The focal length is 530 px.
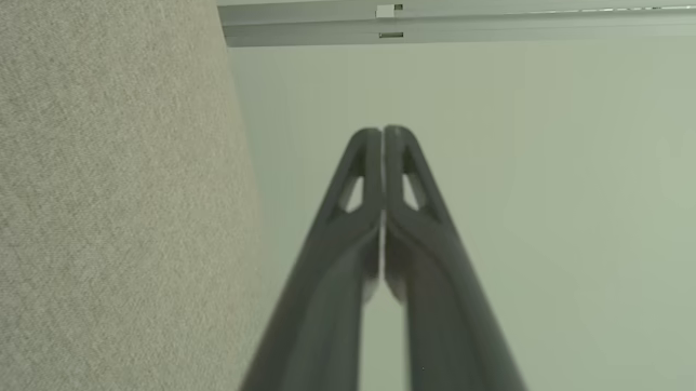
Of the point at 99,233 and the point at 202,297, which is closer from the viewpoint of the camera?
the point at 99,233

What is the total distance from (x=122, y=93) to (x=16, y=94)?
7.0cm

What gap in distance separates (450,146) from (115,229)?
649 mm

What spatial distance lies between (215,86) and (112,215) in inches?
6.48

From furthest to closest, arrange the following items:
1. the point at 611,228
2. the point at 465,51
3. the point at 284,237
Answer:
the point at 284,237, the point at 611,228, the point at 465,51

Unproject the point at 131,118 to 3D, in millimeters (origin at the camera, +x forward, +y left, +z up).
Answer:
(263, 107, 39)

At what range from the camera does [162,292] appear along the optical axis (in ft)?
0.994

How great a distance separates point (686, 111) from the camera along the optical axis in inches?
29.14

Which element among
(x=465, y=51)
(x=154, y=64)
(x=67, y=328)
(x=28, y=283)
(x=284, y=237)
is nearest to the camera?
(x=28, y=283)

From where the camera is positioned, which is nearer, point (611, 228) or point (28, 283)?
point (28, 283)

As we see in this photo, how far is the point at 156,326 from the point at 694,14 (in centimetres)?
71.8

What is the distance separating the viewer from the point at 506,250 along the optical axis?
0.964 metres

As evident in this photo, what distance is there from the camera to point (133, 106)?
10.41 inches

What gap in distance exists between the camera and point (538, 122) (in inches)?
30.99

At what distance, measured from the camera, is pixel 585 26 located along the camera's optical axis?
0.675 m

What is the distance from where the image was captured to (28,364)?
0.675 ft

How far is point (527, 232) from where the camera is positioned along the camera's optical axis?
93.0 centimetres

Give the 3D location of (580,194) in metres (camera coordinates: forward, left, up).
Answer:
(0.864, -0.385, 0.002)

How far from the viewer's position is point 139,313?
27.9 centimetres

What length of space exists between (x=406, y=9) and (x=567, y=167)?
1.216 ft

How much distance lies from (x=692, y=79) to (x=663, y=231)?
0.969 feet

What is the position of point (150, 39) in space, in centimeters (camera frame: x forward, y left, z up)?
(28.0, 10.6, 8.5)

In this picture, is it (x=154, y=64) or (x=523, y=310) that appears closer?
(x=154, y=64)
